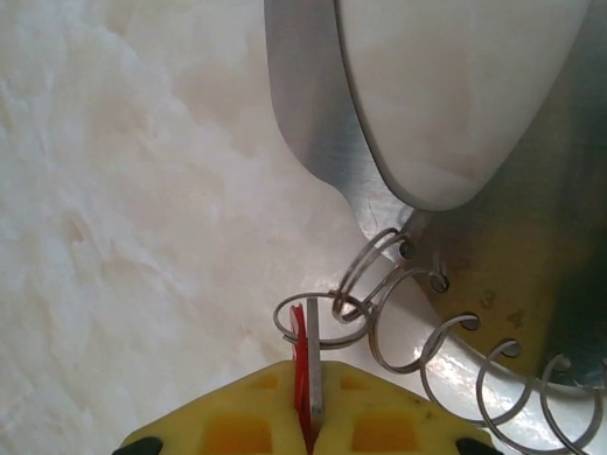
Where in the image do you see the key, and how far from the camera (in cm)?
(300, 363), 8.2 cm

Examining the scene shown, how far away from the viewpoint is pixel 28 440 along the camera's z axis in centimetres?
24.3

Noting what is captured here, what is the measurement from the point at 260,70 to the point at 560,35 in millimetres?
67

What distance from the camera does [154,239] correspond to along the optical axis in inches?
5.96

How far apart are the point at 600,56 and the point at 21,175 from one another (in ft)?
0.658

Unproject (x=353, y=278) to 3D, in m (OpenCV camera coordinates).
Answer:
(0.012, 0.012, 0.114)

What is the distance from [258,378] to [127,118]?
3.92 inches

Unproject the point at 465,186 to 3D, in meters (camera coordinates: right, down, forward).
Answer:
(0.033, -0.009, 0.094)

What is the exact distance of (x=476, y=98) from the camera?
0.089 meters

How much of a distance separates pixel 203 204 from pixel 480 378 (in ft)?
0.283

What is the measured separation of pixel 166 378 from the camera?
6.47 inches

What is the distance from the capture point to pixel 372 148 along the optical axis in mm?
103

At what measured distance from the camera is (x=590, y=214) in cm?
8.3

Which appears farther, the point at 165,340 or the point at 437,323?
the point at 165,340

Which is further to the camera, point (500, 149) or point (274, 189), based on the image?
point (274, 189)

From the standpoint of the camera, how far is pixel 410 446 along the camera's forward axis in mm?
68

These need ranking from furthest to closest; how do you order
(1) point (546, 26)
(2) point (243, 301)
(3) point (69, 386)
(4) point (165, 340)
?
1. (3) point (69, 386)
2. (4) point (165, 340)
3. (2) point (243, 301)
4. (1) point (546, 26)

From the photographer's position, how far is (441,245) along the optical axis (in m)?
0.100
